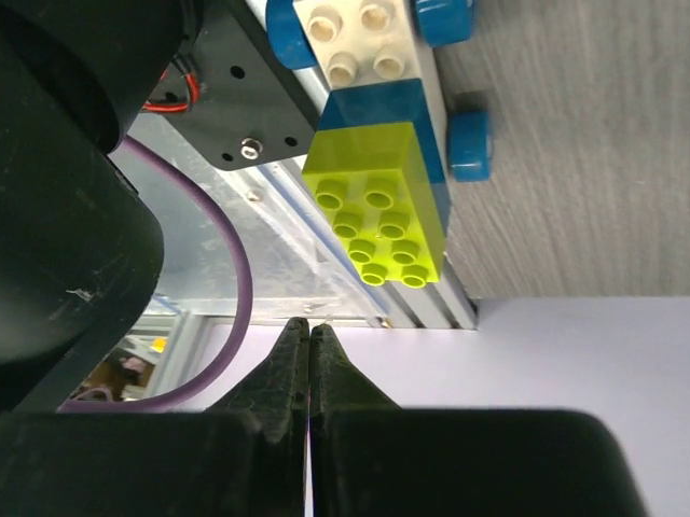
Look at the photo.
Question: Quick one: depth of the spot at pixel [423, 23]? (in inches) Tell me briefly.
Answer: 5.3 inches from the camera.

Question: Identify the one closer to the camera: the spot at pixel [533, 338] or the green-blue block near [386, 206]. Tell me briefly.
Answer: The green-blue block near [386, 206] is nearer.

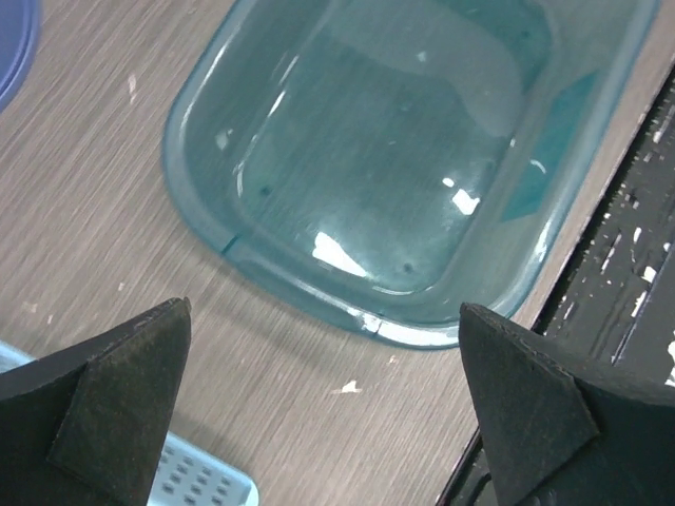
Question: Quick one: depth of the spot at pixel [41, 134]? (in inches) Tell me briefly.
Answer: 13.8 inches from the camera.

Question: Identify the one closer to the camera: the plain blue sticker near [552, 148] or the spot at pixel [170, 189]. Tell me briefly.
Answer: The spot at pixel [170, 189] is nearer.

